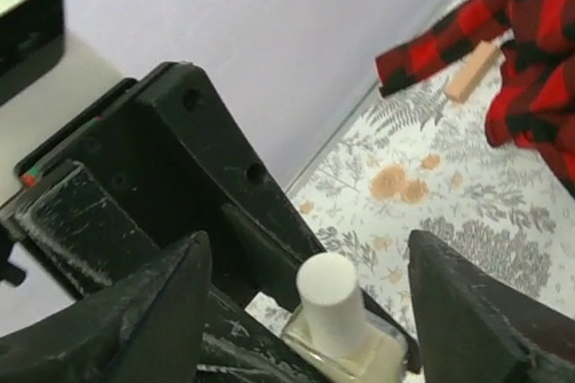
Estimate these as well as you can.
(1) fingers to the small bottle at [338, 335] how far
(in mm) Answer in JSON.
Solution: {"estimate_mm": 28}
